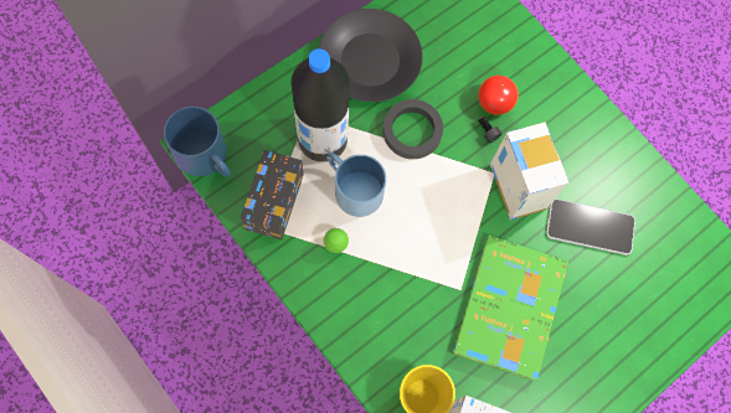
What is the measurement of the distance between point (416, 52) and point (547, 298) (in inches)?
19.90

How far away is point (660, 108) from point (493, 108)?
38.18 inches

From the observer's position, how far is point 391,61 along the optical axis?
4.949ft

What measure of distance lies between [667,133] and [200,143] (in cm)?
133.9

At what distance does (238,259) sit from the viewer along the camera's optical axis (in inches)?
80.65

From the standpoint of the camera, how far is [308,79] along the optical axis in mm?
1196

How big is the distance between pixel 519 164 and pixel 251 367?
963 mm

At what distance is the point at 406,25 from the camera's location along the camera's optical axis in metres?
1.509

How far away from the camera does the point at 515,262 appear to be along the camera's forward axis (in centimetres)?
138.4

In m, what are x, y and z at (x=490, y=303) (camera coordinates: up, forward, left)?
(-0.162, 1.363, -0.210)

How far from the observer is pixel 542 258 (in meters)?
1.388

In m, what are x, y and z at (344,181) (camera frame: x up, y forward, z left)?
(0.044, 1.436, 0.037)

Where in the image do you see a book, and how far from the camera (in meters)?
(510, 308), 1.361 meters

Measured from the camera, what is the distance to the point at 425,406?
1331 millimetres

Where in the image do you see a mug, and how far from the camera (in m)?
[194, 139], 1.451 m

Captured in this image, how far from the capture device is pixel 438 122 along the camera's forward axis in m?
1.453

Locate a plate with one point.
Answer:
[374,52]

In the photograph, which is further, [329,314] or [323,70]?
[329,314]
